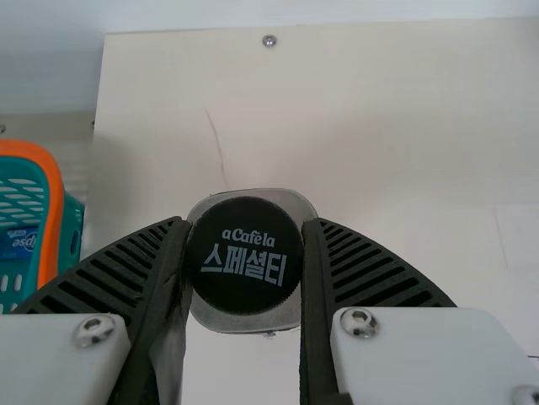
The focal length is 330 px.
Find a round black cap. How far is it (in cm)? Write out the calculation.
Position in the image: (244, 244)
Edge pixels: (187, 255), (302, 255)
Apparent span = 302 - 187 = 115 px
Physical span ~ 3.7 cm
Distance = focal length * physical span / apparent span = 330 * 3.7 / 115 = 10.6 cm
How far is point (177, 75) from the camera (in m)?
0.32
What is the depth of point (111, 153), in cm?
29.8
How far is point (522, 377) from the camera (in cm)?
5.6
